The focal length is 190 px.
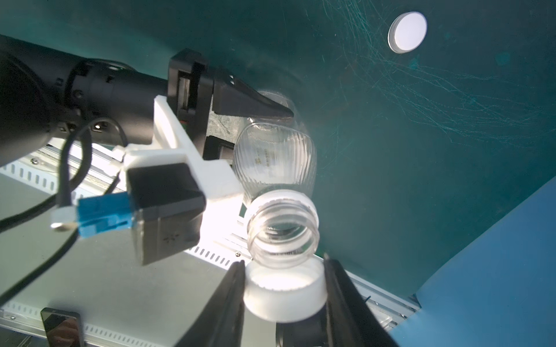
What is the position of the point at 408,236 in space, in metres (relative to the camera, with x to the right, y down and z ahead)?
(0.252, 0.134, 0.378)

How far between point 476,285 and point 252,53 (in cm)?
54.8

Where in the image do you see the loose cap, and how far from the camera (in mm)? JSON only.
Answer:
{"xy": [408, 31], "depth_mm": 237}

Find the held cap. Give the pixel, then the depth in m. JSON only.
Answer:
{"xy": [284, 295], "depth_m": 0.076}

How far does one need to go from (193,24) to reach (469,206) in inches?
20.49

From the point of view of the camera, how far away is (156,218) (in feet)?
0.27

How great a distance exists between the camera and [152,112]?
15.1cm

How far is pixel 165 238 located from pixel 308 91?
24.0 cm

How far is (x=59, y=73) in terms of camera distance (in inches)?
5.46

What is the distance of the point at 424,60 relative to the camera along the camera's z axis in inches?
10.17

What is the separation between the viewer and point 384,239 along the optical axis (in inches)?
14.96

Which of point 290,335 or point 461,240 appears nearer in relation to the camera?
point 290,335

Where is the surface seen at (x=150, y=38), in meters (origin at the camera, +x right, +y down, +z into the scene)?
(-0.161, -0.145, 0.244)

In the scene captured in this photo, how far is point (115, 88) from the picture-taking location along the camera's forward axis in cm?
14.7

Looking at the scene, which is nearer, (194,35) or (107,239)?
(194,35)

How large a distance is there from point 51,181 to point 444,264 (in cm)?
75.2

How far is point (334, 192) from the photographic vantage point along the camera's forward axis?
335mm

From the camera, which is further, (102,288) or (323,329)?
(102,288)

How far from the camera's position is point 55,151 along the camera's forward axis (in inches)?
11.81
